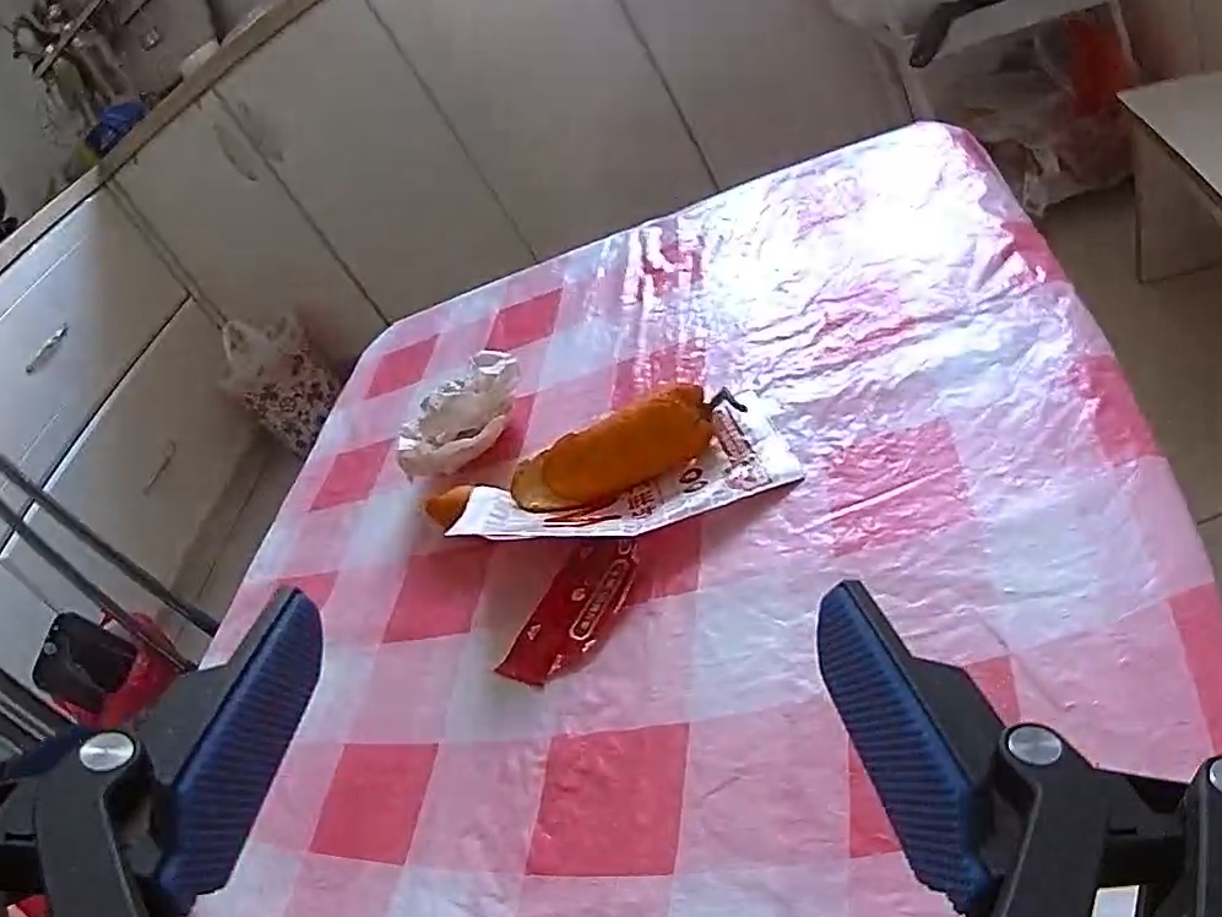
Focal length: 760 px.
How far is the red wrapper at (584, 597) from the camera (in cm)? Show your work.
True size: about 7.4 cm
Endpoints: (527, 686), (621, 541)
Apparent size = sqrt((621 - 527)^2 + (686 - 541)^2) = 173 px
Distance = focal length * true size / apparent size = 760 * 7.4 / 173 = 32.5 cm
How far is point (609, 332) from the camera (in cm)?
45.9
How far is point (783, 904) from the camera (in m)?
0.17
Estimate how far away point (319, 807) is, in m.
0.28
